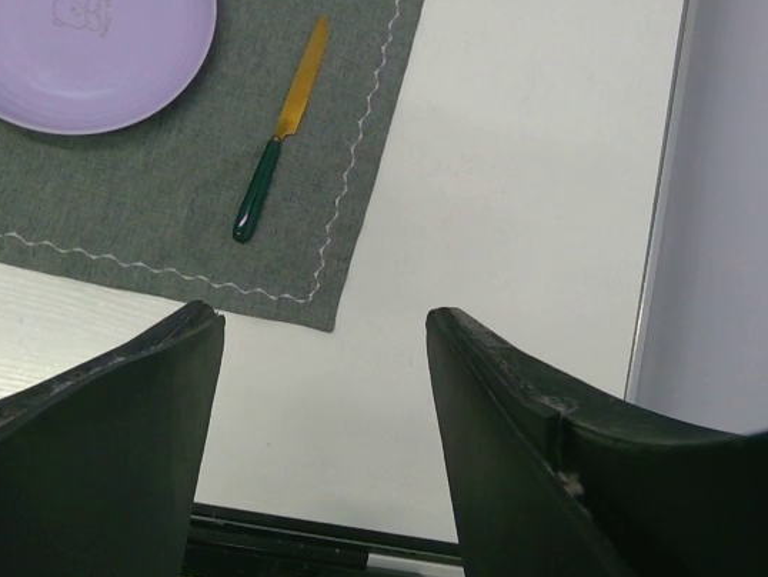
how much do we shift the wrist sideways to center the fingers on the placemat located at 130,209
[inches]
left by 5.7 inches
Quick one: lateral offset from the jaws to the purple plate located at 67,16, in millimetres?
left by 192 millimetres
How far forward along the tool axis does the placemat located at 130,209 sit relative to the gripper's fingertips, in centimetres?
20.2 centimetres
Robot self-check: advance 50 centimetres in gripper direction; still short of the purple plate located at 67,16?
nope
